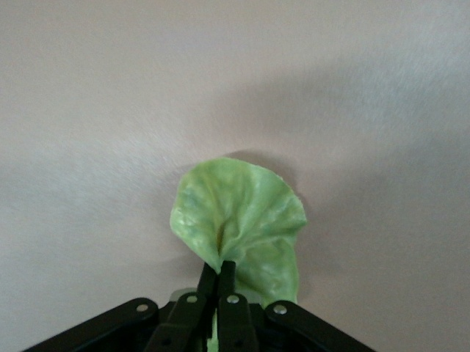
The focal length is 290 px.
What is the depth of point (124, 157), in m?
0.167
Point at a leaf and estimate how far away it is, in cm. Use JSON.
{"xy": [236, 213], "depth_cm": 15.3}
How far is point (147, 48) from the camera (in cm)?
15.7
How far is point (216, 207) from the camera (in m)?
0.155
